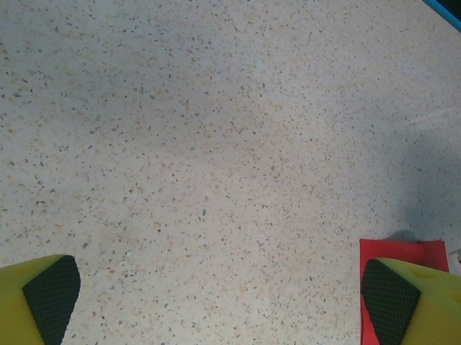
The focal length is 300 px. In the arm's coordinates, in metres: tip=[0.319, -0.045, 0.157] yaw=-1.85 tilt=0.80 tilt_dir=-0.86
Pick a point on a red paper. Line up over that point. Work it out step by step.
Red paper: pixel (426, 253)
Spot straight below the gripper: (123, 235)
Offset right in the image ≈ 0.380 m
Offset up in the image ≈ -0.037 m
Image right, in the arm's axes = (cos(yaw), sin(yaw)) = (cos(-1.85), sin(-1.85)) = (-0.276, -0.961)
Image up, in the arm's axes = (-sin(yaw), cos(yaw)) = (0.961, -0.276)
Move = offset right * image right + offset up * image up = 0.380 * (-0.276, -0.961) + (-0.037) * (0.961, -0.276) = (-0.140, -0.355) m
Target = tip + move = (0.319, -0.045) + (-0.140, -0.355) = (0.179, -0.400) m
Distance to move = sqrt((-0.140)^2 + (-0.355)^2) = 0.382 m
Lined up to begin with (within 0.02 m)? 0.382 >= 0.02, so no
